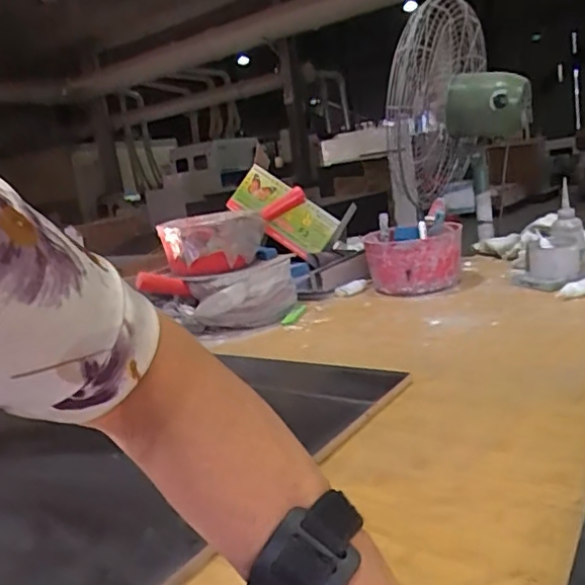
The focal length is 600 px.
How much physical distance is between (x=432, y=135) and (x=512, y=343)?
0.808 metres

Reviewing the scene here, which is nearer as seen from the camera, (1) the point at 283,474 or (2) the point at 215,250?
(1) the point at 283,474

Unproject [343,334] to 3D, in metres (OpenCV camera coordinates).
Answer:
(0.084, 0.069, 0.984)

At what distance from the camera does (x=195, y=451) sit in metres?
0.264

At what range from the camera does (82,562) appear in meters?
0.444

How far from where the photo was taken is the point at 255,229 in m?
1.148

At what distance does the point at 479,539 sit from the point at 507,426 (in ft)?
0.607

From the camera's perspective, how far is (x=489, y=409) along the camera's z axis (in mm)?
646

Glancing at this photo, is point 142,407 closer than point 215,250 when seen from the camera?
Yes

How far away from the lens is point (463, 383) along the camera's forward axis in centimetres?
72.5

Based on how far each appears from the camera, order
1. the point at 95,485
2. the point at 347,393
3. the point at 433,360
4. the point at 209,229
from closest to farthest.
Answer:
the point at 95,485
the point at 347,393
the point at 433,360
the point at 209,229

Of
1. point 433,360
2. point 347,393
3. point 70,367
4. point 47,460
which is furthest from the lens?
point 433,360

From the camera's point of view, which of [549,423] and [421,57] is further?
[421,57]

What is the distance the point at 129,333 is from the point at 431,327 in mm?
763

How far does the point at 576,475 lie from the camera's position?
0.498 meters

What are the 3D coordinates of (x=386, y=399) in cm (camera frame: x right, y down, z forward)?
(10.8, 12.3, 69.4)

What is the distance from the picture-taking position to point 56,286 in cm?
24.2

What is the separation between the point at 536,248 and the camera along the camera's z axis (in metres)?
1.086

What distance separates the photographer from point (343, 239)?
1637mm

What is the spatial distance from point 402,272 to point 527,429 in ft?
1.964

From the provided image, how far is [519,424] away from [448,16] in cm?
116.5

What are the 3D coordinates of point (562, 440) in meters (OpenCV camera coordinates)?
(0.251, 0.138, 0.559)

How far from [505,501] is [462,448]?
0.093 meters
